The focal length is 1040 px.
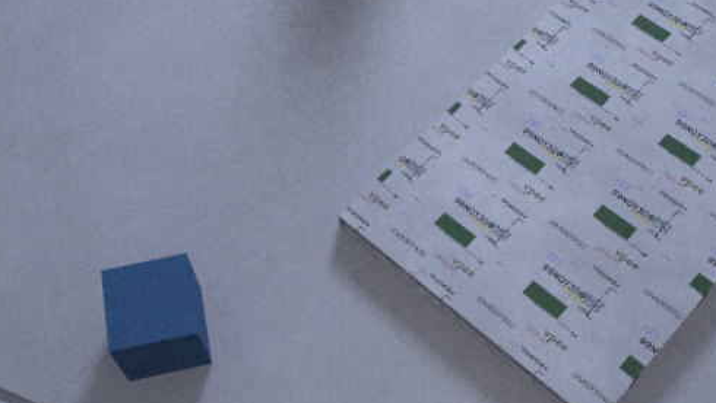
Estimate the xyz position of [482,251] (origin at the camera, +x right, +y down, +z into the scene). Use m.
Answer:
(0.065, 0.026, 0.550)

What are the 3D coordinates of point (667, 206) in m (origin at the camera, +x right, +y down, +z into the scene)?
(0.163, 0.002, 0.559)

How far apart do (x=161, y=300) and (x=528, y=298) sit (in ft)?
0.606

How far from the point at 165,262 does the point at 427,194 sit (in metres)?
0.146

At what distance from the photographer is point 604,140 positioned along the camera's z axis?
0.579m

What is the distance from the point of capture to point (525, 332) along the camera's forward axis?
1.734ft

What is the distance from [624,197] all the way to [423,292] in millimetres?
119

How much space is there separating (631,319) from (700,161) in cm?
10.2

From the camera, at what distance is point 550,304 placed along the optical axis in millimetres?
535

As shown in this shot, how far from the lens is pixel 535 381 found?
1.735 ft

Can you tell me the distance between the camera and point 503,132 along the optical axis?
1.918ft

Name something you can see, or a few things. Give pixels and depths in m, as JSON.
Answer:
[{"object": "book", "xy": [601, 181], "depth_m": 0.567}, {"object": "block", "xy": [155, 317], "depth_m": 0.506}]

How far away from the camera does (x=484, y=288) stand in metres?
0.541

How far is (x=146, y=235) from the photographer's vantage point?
1.892ft

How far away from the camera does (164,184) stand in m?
0.592
